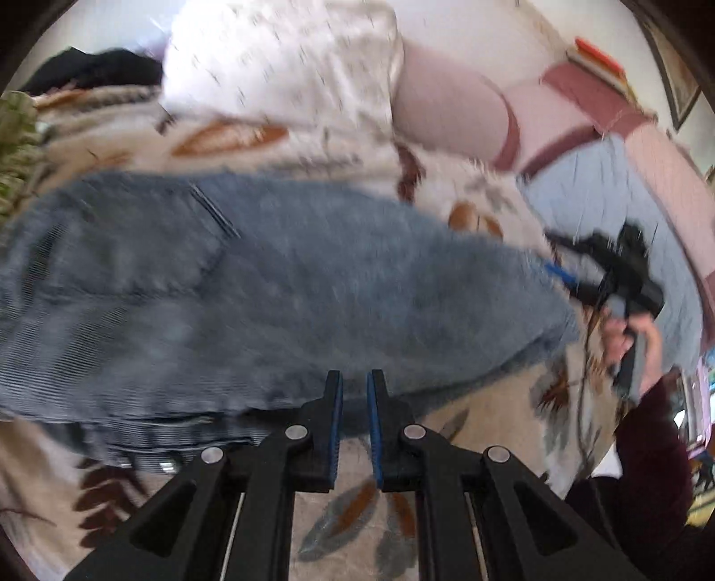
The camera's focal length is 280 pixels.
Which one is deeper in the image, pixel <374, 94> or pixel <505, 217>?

Pixel <505, 217>.

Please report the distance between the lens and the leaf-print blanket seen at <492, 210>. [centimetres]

42.5cm.

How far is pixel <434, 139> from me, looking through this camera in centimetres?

49.0cm.

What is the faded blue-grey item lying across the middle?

It is a folded pair of jeans.

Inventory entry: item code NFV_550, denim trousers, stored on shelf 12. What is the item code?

The item code is NFV_550.

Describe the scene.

A pair of faded denim trousers lies folded on a bed or sofa covered with a leaf-patterned cloth, with pillows and cushions behind it. A black gripper reaches in from the bottom of the view. On the right, a hand in a dark red sleeve holds another black gripper near the end of the trousers.

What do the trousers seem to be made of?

Denim fabric.

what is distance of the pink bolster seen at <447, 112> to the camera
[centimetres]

44.5cm.

